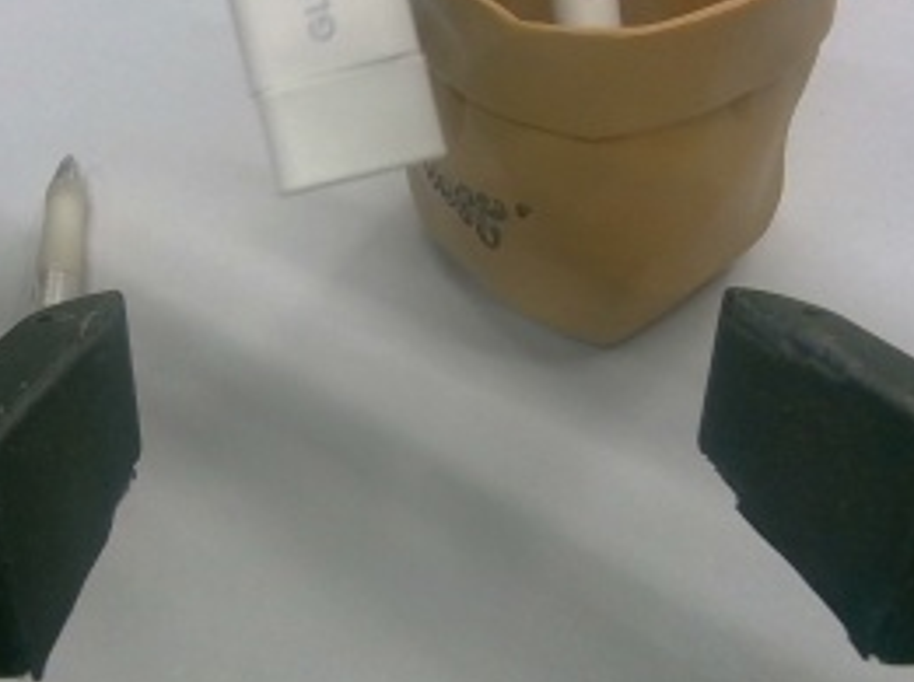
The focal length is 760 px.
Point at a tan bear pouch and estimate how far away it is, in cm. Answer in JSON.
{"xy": [597, 194], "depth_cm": 13.1}
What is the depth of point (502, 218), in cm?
14.6
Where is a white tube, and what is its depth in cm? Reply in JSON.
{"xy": [337, 75], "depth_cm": 8.4}
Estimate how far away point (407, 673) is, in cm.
13.4
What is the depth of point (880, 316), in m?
0.159
